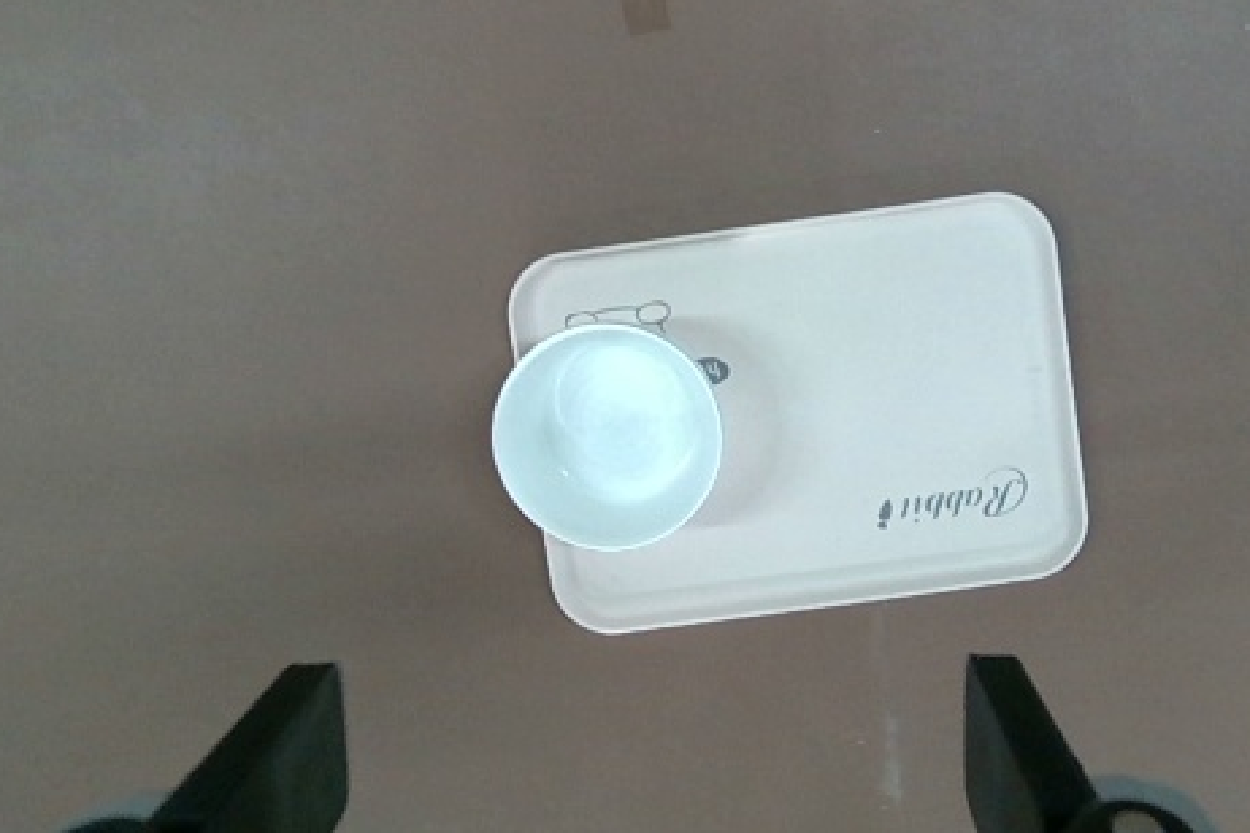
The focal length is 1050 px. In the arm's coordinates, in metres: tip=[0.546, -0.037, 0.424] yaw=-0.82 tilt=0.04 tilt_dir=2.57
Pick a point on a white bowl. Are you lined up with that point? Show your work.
White bowl: at (604, 412)
Going straight down, the gripper lands at: (741, 318)
Gap right in the image ≈ -0.076 m
Gap up in the image ≈ -0.049 m
Image right, in the arm's axes = (cos(yaw), sin(yaw)) = (cos(-0.82), sin(-0.82)) = (0.682, -0.731)
Image up, in the arm's axes = (-sin(yaw), cos(yaw)) = (0.731, 0.682)
Move = gap right × image right + gap up × image up = -0.076 × (0.682, -0.731) + (-0.049) × (0.731, 0.682) = (-0.088, 0.022) m
Target = tip + move = (0.546, -0.037) + (-0.088, 0.022) = (0.458, -0.015) m
Length of the move = √((-0.088)² + 0.022²) = 0.091 m
Lined up (within 0.02 m)? 0.091 ≥ 0.02, so no
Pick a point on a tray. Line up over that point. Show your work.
Tray: at (883, 352)
Going straight down, the gripper lands at: (741, 318)
Gap right in the image ≈ 0.079 m
Gap up in the image ≈ -0.021 m
Image right, in the arm's axes = (cos(yaw), sin(yaw)) = (cos(-0.82), sin(-0.82)) = (0.682, -0.731)
Image up, in the arm's axes = (-sin(yaw), cos(yaw)) = (0.731, 0.682)
Move = gap right × image right + gap up × image up = 0.079 × (0.682, -0.731) + (-0.021) × (0.731, 0.682) = (0.039, -0.072) m
Target = tip + move = (0.546, -0.037) + (0.039, -0.072) = (0.585, -0.109) m
Length of the move = √(0.039² + (-0.072)²) = 0.082 m
Lined up to begin with (within 0.02 m)? 0.082 ≥ 0.02, so no
